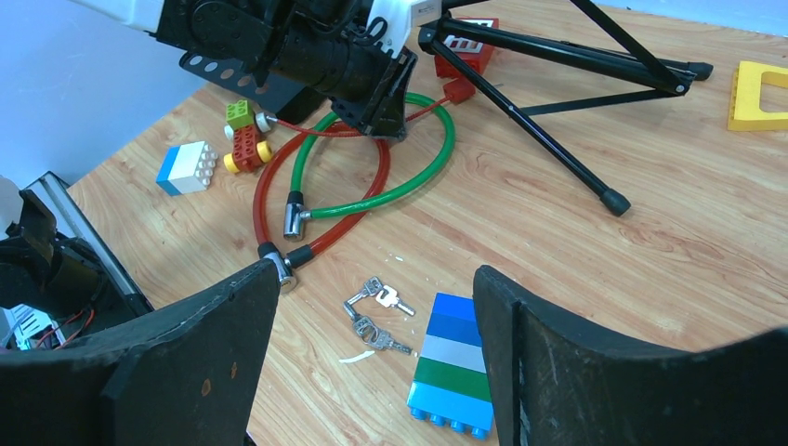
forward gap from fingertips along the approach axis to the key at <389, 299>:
11 cm
